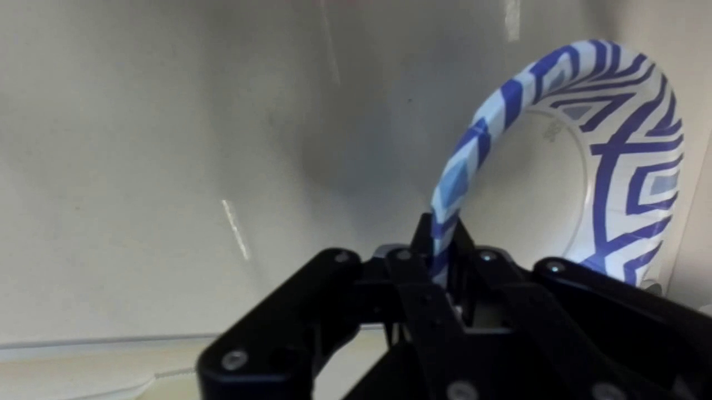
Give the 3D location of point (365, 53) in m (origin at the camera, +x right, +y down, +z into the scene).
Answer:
(0.003, -0.061, 0.166)

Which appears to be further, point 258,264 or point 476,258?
point 258,264

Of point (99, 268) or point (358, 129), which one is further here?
point (358, 129)

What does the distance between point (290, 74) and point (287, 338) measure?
0.102 m

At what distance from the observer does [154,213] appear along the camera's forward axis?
0.151 meters

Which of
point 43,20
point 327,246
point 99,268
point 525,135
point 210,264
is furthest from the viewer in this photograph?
point 525,135

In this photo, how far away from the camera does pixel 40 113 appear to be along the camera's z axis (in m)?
0.123

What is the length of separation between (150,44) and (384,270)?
0.102 meters

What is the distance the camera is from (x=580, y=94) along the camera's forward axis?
170 mm

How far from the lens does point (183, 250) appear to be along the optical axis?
0.162 m

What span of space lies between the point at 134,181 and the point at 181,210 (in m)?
0.019

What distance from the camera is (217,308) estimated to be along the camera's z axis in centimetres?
18.0

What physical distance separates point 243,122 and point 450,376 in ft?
0.386

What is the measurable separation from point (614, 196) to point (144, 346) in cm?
22.9

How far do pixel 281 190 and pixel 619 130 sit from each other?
15.2cm

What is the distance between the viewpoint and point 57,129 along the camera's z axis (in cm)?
12.7

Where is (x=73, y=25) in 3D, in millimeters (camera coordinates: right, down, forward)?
(-83, -51, 119)

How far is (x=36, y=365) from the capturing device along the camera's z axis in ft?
0.502

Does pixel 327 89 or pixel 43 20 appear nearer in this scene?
pixel 43 20

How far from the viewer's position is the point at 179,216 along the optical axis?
0.511 feet

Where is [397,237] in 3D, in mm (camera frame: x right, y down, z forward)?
(20, 19, 216)

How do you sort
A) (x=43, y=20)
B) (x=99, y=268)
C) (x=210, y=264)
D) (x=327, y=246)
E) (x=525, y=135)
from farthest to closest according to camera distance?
(x=525, y=135), (x=327, y=246), (x=210, y=264), (x=99, y=268), (x=43, y=20)

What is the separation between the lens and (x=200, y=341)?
183 mm
